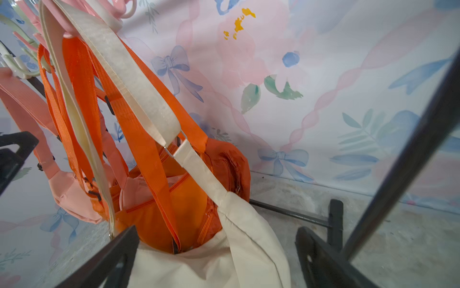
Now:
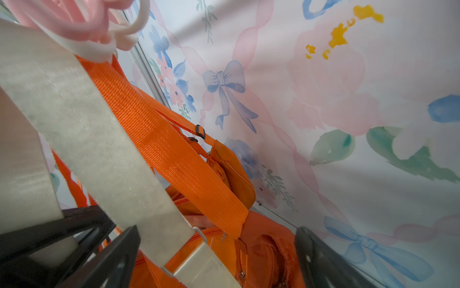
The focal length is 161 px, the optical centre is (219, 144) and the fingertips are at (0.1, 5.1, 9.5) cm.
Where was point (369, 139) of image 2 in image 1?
[265, 85]
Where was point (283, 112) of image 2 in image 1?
[219, 80]
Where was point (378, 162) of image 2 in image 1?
[272, 98]
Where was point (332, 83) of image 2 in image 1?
[241, 54]
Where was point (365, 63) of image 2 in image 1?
[253, 40]
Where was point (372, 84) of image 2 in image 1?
[259, 51]
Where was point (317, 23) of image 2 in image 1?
[226, 17]
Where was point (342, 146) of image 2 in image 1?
[255, 94]
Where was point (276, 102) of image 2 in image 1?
[213, 73]
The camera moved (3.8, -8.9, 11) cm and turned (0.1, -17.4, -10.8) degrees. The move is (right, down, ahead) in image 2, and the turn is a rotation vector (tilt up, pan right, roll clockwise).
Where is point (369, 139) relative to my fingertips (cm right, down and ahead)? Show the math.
In image 1: (265, 85)
Lens distortion: small, but non-square pixels can throw off triangulation
Depth by eye ≈ 21.3 cm
Right of the camera = (x − centre x) × depth ÷ focal length = (369 − 219) × 21.3 ÷ 161 = 19.8 cm
Down from the camera = (y − centre y) × depth ÷ focal length = (139 − 144) × 21.3 ÷ 161 = -0.7 cm
Offset = (right, down, depth) − fingertips = (19.8, -0.7, 21.3) − (0.1, 5.1, 9.5) = (19.7, -5.8, 11.8) cm
Is that point where the fingertips would close? no
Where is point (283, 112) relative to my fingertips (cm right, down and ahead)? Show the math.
In image 1: (219, 80)
Lens distortion: small, but non-square pixels can throw off triangulation
Depth by eye ≈ 29.2 cm
Right of the camera ≈ 11.6 cm
Down from the camera ≈ -5.3 cm
Offset = (right, down, depth) − fingertips = (11.6, -5.3, 29.2) − (0.1, 5.1, 9.5) = (11.5, -10.4, 19.7) cm
Is that point where the fingertips would close? no
